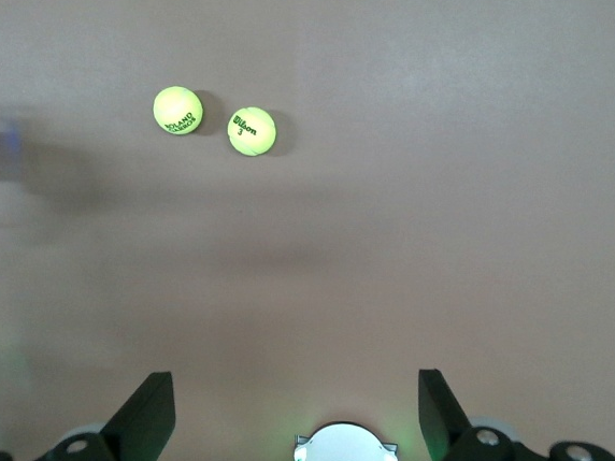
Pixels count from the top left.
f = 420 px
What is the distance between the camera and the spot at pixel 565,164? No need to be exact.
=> 60 cm
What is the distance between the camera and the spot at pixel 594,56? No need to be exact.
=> 56 cm
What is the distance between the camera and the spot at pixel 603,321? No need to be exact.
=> 65 cm
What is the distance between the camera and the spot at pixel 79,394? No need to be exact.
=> 82 cm
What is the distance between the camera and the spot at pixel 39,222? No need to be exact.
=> 73 cm
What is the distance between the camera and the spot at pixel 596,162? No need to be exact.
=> 59 cm
